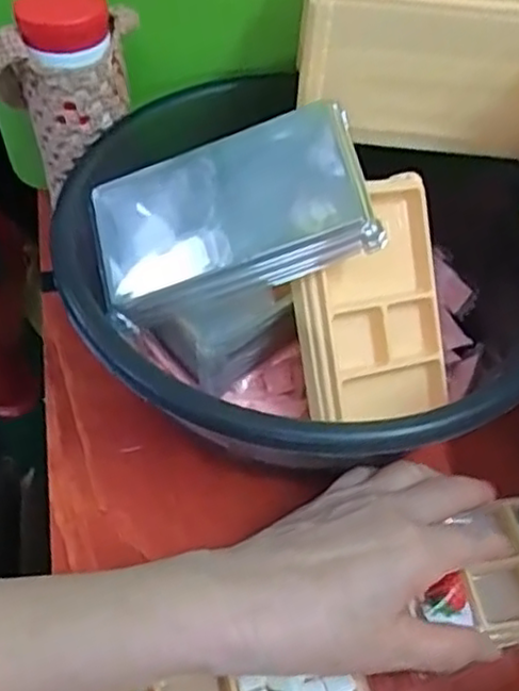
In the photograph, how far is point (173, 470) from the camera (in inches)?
16.00

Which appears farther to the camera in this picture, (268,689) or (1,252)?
(1,252)

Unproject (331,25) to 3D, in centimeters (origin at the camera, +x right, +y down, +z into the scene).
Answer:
(3.6, -15.8, 37.4)

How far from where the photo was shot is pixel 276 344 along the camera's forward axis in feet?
1.35

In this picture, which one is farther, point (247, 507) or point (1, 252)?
point (1, 252)

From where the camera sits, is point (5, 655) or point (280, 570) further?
point (280, 570)

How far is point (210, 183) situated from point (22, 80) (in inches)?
4.86

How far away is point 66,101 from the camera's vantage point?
41.1 centimetres

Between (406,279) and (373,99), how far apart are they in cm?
10.0

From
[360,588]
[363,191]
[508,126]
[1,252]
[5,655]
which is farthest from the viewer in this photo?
[1,252]

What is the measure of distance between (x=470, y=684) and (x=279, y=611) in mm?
130

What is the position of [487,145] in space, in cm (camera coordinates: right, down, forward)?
(13.2, -11.5, 42.9)

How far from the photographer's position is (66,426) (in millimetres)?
421

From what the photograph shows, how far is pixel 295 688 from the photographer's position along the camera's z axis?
1.068 ft

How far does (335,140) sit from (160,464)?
0.642 ft

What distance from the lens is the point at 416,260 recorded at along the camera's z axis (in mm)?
397

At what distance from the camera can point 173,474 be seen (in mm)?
404

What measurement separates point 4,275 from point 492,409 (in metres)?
1.18

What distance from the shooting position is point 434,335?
39.4 cm

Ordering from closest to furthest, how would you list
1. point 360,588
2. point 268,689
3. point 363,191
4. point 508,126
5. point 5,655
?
point 5,655 < point 360,588 < point 268,689 < point 363,191 < point 508,126

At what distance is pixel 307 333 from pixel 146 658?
17.4 cm

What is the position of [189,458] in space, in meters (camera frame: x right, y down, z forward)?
(-0.040, 0.064, 0.411)

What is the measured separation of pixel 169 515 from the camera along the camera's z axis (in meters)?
0.39
